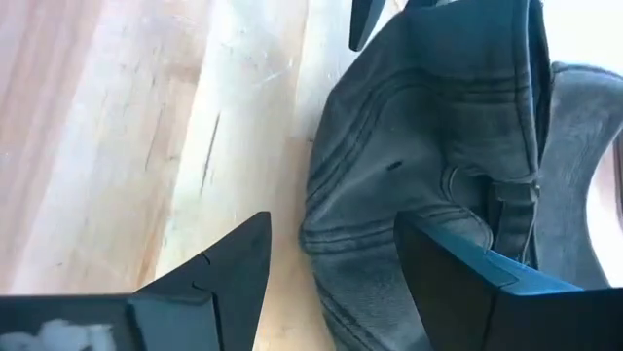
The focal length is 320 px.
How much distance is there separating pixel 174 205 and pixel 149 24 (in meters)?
0.08

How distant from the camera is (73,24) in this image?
0.13m

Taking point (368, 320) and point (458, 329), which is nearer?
point (458, 329)

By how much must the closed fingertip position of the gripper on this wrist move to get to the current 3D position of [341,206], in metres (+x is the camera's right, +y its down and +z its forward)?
(0.003, -0.005, 0.026)

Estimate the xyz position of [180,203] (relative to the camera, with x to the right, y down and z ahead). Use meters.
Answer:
(-0.054, 0.012, 0.132)

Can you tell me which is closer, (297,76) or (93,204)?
(93,204)

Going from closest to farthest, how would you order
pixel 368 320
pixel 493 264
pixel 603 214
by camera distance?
pixel 493 264 < pixel 368 320 < pixel 603 214

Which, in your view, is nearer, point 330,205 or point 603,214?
point 330,205

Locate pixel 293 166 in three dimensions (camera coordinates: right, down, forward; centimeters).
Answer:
(-0.8, -0.4, 15.3)

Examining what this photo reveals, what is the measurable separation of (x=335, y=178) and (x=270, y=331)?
7.2 centimetres

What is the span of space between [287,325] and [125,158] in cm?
9.8

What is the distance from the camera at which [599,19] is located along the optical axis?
11.25 inches

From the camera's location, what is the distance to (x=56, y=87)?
0.400 ft

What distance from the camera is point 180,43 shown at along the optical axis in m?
0.14

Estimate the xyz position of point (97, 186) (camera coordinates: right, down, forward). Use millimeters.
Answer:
(-82, 5, 122)

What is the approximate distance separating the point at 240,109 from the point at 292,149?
3.1 centimetres

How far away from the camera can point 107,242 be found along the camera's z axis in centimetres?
12.0

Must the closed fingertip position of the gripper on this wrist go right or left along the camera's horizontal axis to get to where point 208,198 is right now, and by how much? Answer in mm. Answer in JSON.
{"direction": "left", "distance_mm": 54}

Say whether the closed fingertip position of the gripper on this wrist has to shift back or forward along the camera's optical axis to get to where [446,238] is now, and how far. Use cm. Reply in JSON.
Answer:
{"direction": "back", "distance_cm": 2.6}

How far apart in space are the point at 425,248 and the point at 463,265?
17 mm

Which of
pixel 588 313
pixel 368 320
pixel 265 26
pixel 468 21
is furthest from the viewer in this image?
pixel 265 26

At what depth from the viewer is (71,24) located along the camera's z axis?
12.7 centimetres

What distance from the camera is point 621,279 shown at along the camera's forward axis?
0.763 feet

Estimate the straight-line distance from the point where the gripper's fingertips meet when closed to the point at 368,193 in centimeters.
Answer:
3.3

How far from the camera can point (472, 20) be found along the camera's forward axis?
101 millimetres

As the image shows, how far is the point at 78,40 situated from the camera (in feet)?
0.42

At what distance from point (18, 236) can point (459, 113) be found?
0.17 meters
